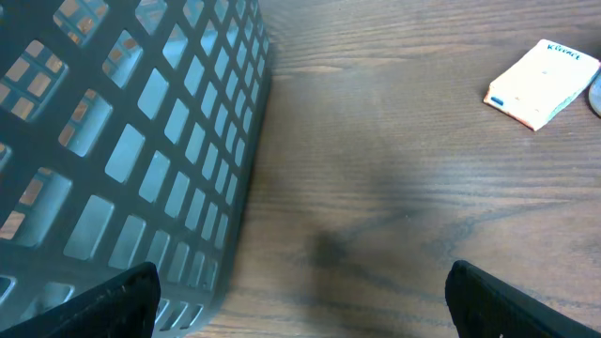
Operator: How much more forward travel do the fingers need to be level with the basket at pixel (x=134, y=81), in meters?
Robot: 0.070 meters
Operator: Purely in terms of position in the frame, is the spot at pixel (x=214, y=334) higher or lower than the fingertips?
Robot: lower
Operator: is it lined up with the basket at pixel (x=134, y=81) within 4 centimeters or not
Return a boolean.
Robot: false
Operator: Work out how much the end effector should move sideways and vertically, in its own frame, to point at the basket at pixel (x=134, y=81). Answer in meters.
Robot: left: 0.075 meters and up: 0.048 meters
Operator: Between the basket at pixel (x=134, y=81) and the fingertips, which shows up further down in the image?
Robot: the fingertips
